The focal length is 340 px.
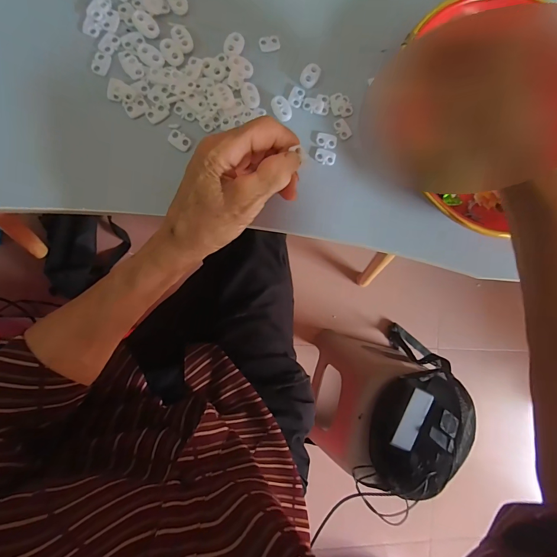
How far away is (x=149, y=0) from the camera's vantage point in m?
0.275

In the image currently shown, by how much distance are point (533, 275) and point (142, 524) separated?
0.977 feet

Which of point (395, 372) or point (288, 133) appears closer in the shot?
point (288, 133)

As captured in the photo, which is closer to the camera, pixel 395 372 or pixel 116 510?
pixel 116 510

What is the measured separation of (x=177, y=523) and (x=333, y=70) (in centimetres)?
38.0

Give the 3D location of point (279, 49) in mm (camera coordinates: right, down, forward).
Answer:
(1, -202, 299)

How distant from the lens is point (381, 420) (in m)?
0.719

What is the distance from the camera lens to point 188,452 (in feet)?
0.962

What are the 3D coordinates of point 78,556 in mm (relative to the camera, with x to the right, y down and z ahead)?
(-113, 156, 191)

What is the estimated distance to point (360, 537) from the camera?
108.8cm

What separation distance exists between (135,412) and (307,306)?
0.724 metres

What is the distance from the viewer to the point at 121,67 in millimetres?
274

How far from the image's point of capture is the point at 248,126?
0.227m

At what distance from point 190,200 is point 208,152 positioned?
3.4 centimetres

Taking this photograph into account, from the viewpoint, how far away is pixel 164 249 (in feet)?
0.785

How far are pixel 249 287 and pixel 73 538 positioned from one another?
284 mm

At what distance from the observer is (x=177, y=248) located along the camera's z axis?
0.781 ft

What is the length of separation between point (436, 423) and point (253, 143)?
2.258 feet

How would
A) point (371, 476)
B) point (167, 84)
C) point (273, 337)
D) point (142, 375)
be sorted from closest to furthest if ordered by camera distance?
point (167, 84) < point (142, 375) < point (273, 337) < point (371, 476)

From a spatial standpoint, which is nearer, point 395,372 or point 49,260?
point 395,372

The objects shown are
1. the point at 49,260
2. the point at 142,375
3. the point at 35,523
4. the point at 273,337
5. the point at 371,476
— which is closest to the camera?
the point at 35,523

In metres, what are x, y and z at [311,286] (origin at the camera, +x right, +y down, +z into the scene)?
(0.100, 0.024, 1.031)

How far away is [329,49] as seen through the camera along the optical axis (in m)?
0.310
